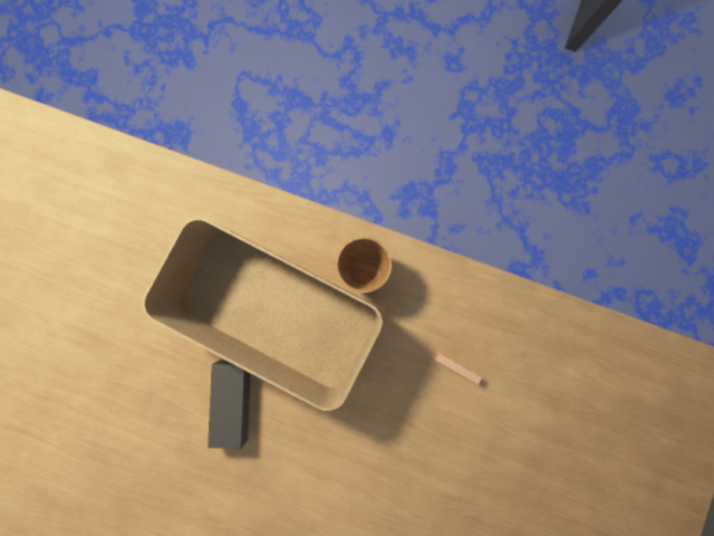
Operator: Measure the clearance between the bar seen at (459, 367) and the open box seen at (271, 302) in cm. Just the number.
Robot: 9.4
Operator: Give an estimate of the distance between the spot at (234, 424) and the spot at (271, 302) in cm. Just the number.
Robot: 16.9
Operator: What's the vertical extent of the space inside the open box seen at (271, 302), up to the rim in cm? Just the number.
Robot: 10.0
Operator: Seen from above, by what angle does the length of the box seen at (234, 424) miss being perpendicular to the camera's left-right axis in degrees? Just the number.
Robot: 5
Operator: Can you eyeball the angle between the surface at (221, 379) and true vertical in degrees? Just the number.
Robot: 90
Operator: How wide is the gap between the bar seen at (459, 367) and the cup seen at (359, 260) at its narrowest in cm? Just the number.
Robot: 12.8
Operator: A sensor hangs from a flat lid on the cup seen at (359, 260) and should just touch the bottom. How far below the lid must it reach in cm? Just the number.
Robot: 7.0
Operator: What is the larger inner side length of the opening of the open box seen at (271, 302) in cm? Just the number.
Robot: 26.1
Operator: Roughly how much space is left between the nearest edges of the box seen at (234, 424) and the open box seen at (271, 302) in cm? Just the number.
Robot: 1.5
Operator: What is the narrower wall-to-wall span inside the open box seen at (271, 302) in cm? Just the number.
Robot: 12.9
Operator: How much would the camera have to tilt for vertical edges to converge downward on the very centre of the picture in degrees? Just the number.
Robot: 3
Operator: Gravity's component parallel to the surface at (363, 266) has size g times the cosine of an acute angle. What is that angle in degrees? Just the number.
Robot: 90
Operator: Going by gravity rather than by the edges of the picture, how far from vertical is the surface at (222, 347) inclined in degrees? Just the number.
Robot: 0
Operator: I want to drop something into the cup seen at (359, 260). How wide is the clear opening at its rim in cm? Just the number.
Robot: 6.5
